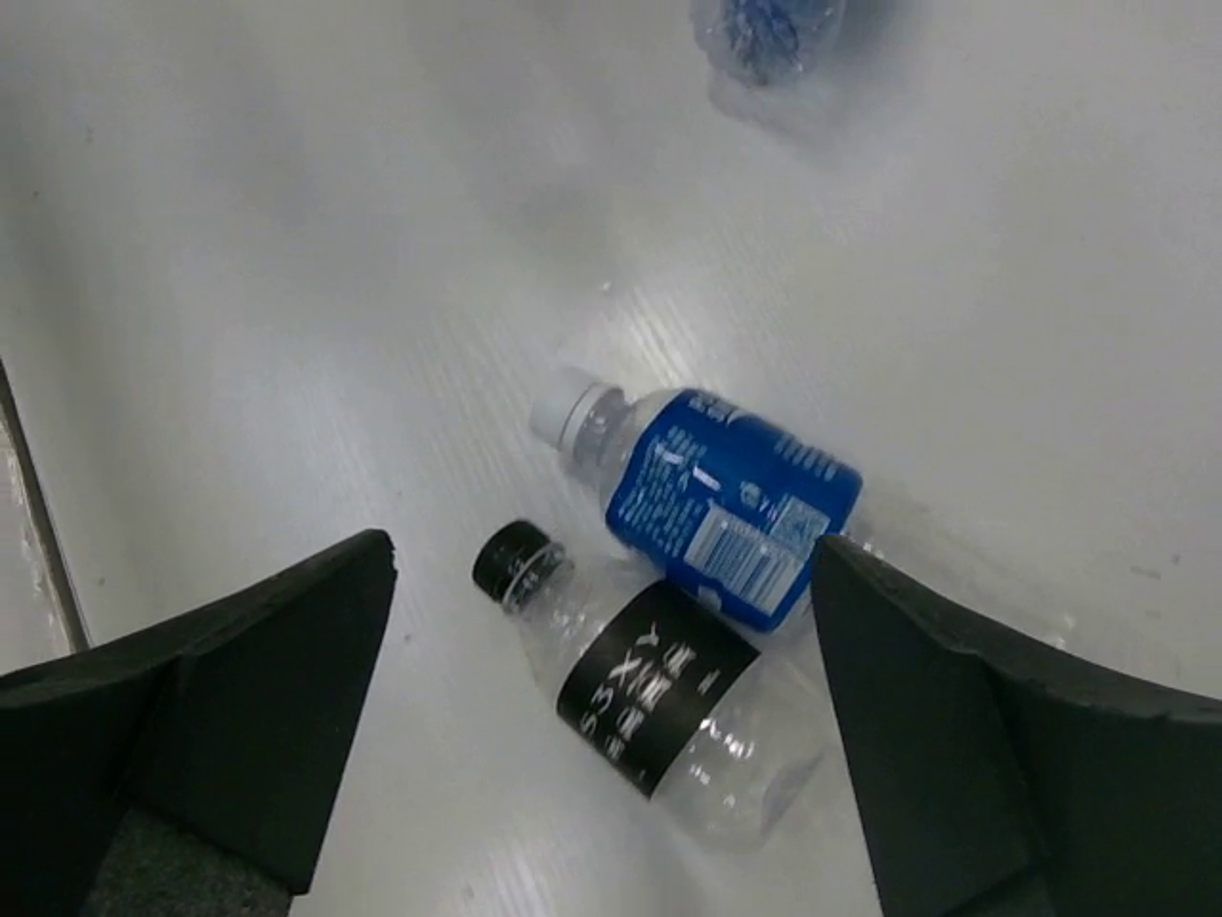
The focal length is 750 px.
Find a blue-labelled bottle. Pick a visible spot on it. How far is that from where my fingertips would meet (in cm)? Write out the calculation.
Where the fingertips would meet: pixel (598, 549), depth ≈ 14.9 cm
Blue-labelled bottle: pixel (722, 497), depth ≈ 23.6 cm
Forward = object depth - fingertip depth = 23.6 - 14.9 = 8.7 cm
Right of the fingertips ≈ 3.5 cm
Down from the fingertips ≈ -0.5 cm
Total distance = sqrt(forward^2 + right^2 + down^2) = sqrt(8.7^2 + 3.5^2 + (-0.5)^2) = 9.4 cm
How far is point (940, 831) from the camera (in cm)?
8.7
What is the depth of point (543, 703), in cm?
29.5
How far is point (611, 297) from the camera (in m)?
0.32
